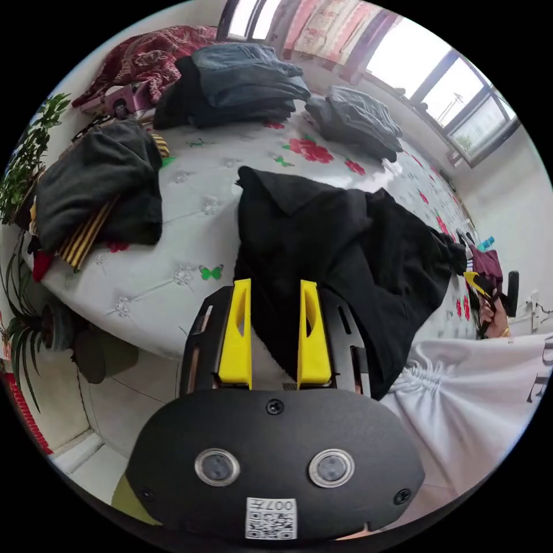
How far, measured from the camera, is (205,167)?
0.280 metres

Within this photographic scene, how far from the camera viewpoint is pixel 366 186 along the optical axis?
0.392m

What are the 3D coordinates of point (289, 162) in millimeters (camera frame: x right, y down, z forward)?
(23, -288, 339)

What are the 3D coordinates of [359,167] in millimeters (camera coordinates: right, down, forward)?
(262, -367, 420)

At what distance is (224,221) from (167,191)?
14.8 cm

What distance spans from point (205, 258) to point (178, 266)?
0.044 m

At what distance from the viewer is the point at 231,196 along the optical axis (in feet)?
0.894

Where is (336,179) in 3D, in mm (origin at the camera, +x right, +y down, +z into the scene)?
(147, -262, 362)

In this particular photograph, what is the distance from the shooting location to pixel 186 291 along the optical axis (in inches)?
8.14

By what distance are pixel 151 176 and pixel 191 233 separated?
14.0cm

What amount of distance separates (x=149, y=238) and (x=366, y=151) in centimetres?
75.5

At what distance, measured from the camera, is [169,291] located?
20.0 centimetres

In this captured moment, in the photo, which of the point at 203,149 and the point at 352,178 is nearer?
the point at 203,149

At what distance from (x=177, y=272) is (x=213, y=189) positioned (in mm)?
174

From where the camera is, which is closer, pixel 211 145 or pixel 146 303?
pixel 146 303

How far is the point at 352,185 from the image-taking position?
14.76 inches

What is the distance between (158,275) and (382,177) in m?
0.702

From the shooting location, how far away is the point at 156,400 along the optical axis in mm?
672

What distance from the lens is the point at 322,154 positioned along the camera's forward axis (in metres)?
0.387

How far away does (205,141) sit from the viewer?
1.000 ft

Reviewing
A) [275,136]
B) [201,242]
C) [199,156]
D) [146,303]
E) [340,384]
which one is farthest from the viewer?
[275,136]

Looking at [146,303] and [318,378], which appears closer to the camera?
[318,378]

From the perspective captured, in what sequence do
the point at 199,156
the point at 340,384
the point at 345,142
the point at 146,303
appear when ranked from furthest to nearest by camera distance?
the point at 345,142 > the point at 199,156 > the point at 146,303 > the point at 340,384
